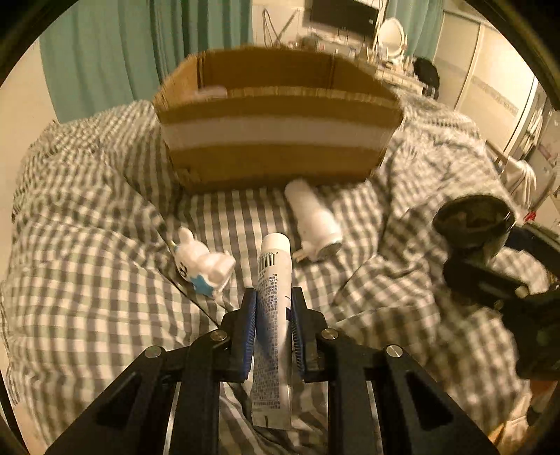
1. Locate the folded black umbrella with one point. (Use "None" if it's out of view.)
None
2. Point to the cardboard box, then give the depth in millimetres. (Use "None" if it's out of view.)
(277,140), 206 mm
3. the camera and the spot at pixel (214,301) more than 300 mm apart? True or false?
False
